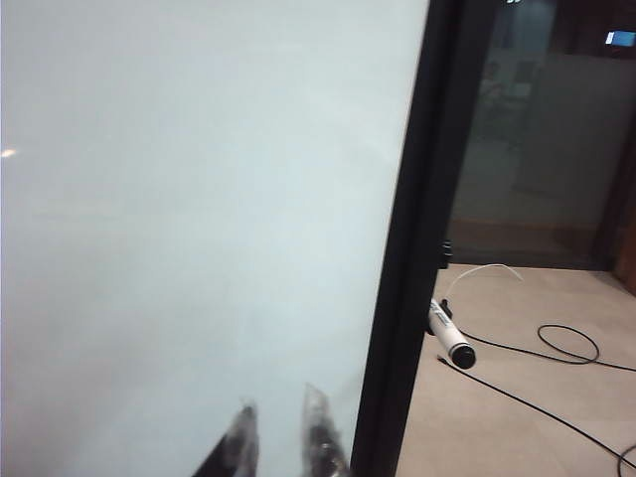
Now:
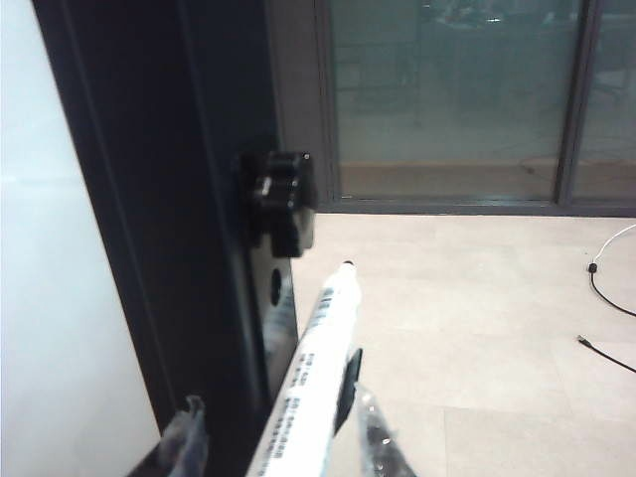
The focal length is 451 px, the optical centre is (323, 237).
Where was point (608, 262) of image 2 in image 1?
[455, 298]
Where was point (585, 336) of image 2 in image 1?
[442, 355]
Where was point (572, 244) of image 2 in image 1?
hidden
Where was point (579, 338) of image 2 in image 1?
[438, 357]
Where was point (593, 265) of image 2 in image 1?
[444, 301]
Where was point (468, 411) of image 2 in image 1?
hidden
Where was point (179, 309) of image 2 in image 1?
[419, 277]
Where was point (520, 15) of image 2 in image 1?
hidden
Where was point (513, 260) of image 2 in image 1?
hidden
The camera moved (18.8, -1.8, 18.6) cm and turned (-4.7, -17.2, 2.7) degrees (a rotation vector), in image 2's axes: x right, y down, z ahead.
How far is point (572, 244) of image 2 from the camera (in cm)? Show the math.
Match in image 1: hidden, so can't triangulate
Depth by eye ≈ 195.3 cm
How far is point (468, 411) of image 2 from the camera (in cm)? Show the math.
Match in image 1: hidden, so can't triangulate
Depth by eye ≈ 118.9 cm
